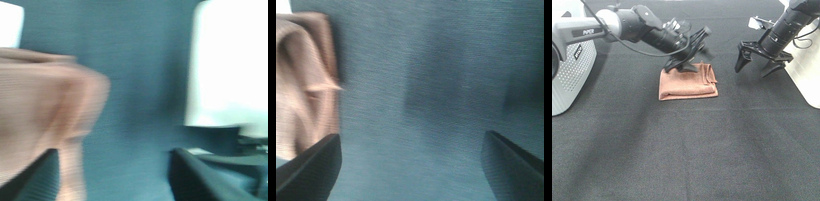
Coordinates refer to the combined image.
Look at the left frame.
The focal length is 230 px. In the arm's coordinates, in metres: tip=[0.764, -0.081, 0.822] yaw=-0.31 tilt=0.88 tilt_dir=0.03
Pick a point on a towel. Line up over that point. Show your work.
Towel: pixel (21, 119)
Spot straight below the gripper: (25, 136)
Error right in the picture: about -0.003 m
Error up in the picture: about 0.014 m
Picture right, in the arm's axes = (cos(yaw), sin(yaw)) = (cos(-0.31), sin(-0.31)) = (0.952, -0.305)
Picture up, in the arm's axes = (-sin(yaw), cos(yaw)) = (0.305, 0.952)
Move = error right * picture right + error up * picture up = -0.003 * (0.952, -0.305) + 0.014 * (0.305, 0.952) = (0.001, 0.014) m
Target = tip + move = (0.764, -0.081) + (0.001, 0.014) = (0.765, -0.067) m
Distance to move = sqrt(0.001^2 + 0.014^2) = 0.014 m
Lined up already (within 0.02 m)? 0.014 < 0.02, so yes
